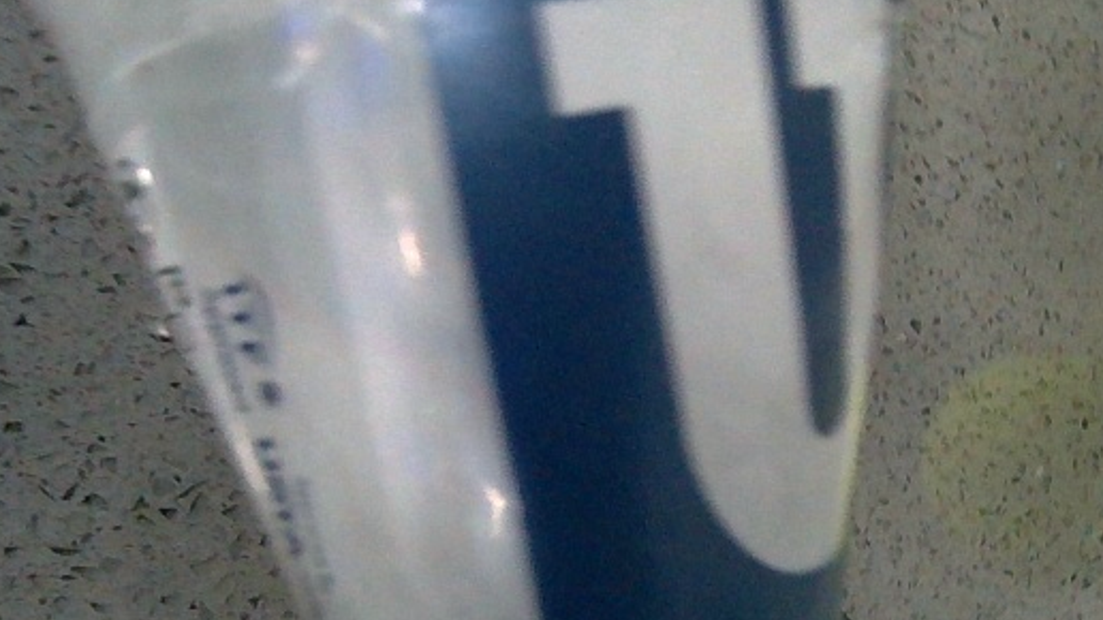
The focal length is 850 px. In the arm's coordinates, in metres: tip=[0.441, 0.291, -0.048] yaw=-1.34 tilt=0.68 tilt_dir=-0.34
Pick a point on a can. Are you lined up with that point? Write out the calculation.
Can: pixel (486, 114)
Spot straight below the gripper: (465, 479)
Error right in the image ≈ -0.028 m, ignoring height (the point only appears right of the landing spot because of the viewpoint)
Error up in the image ≈ 0.036 m
Image right, in the arm's axes = (cos(yaw), sin(yaw)) = (cos(-1.34), sin(-1.34)) = (0.229, -0.973)
Image up, in the arm's axes = (-sin(yaw), cos(yaw)) = (0.973, 0.229)
Move = error right * image right + error up * image up = -0.028 * (0.229, -0.973) + 0.036 * (0.973, 0.229) = (0.029, 0.035) m
Target = tip + move = (0.441, 0.291) + (0.029, 0.035) = (0.470, 0.326) m
Distance to move = sqrt(0.029^2 + 0.035^2) = 0.045 m
Lined up (within 0.02 m)? 0.045 >= 0.02, so no
